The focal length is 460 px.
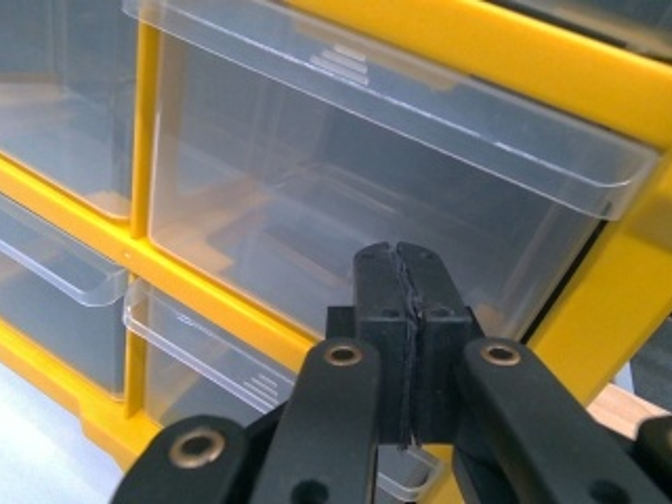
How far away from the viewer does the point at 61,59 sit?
0.14 m

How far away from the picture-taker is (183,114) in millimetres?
124

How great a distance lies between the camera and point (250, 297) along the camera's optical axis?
13.9 centimetres

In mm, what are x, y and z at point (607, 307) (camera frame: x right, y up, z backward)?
(53, -11, -87)

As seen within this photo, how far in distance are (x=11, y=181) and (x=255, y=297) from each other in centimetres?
10.5

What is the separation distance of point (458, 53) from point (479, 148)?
1.8 centimetres

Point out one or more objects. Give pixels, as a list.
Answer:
- clear drawer [351,179]

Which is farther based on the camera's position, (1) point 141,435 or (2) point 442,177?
(1) point 141,435

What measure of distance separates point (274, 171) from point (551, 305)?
74 mm

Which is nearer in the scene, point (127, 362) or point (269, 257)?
point (269, 257)

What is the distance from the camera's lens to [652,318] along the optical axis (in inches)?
3.29

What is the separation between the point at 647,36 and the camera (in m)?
0.08

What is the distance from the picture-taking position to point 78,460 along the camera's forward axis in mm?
205

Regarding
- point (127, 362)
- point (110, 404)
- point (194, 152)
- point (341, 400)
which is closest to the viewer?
point (341, 400)

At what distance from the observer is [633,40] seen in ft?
0.25

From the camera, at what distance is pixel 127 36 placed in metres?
0.12

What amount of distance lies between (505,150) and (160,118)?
0.09 metres

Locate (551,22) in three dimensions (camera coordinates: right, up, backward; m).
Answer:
(0.039, 0.042, -0.081)
